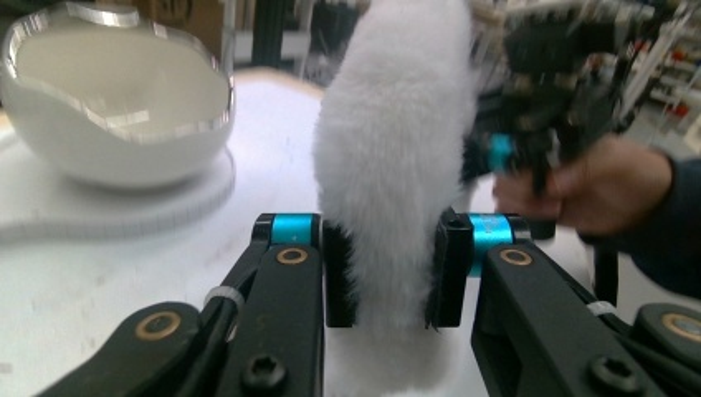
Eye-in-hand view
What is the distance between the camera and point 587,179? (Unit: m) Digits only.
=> 0.235
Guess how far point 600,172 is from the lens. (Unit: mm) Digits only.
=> 235
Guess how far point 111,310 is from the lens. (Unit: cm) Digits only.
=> 19.3
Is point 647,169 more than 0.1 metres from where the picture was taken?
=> Yes.
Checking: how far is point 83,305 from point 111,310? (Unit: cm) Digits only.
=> 1.5
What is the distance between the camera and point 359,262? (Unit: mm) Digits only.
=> 93
